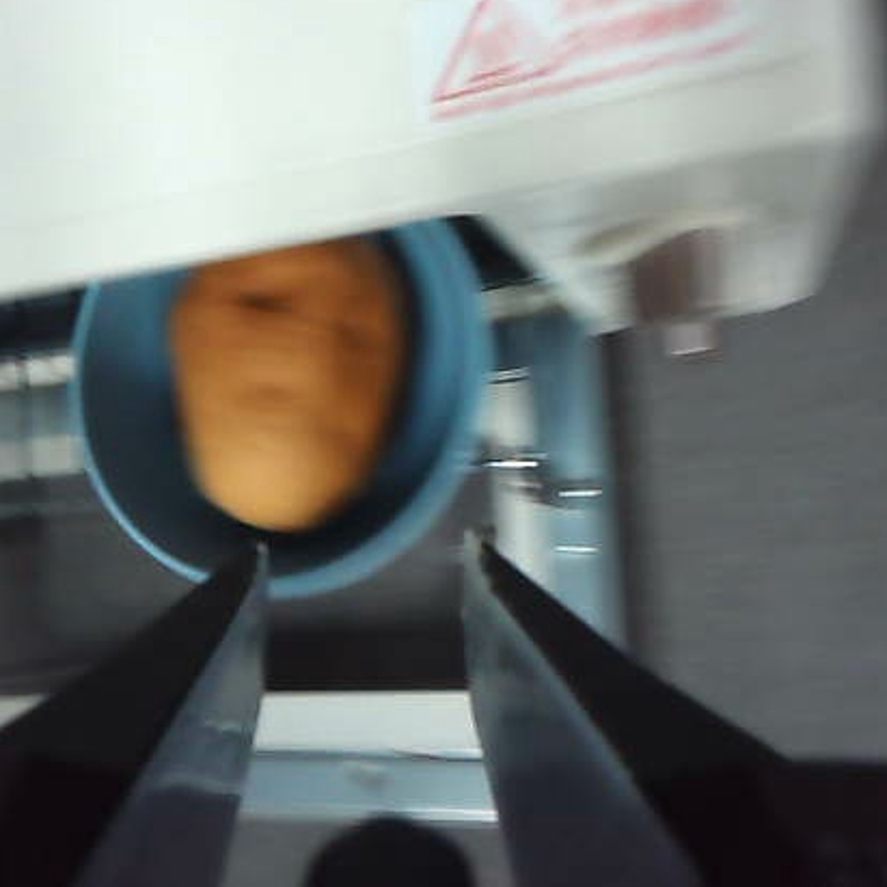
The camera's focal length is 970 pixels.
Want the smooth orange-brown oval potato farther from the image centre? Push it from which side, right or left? right
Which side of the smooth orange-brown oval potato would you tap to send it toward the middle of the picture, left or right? left
